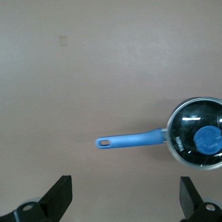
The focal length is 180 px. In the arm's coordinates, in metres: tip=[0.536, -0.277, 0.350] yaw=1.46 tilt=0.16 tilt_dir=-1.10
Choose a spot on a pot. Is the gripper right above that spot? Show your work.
Pot: at (179, 137)
Spot straight below the gripper: (151, 110)
Gap right in the picture ~ 0.070 m
Gap up in the picture ~ -0.049 m
Picture right, in the arm's axes = (cos(yaw), sin(yaw)) = (cos(1.46), sin(1.46)) = (0.111, 0.994)
Picture up, in the arm's axes = (-sin(yaw), cos(yaw)) = (-0.994, 0.111)
Move = gap right * picture right + gap up * picture up = 0.070 * (0.111, 0.994) + (-0.049) * (-0.994, 0.111) = (0.056, 0.064) m
New position = tip + move = (0.536, -0.277) + (0.056, 0.064) = (0.592, -0.213) m
Distance to move = sqrt(0.056**2 + 0.064**2) = 0.085 m
Lined up (within 0.02 m)? 0.085 >= 0.02, so no
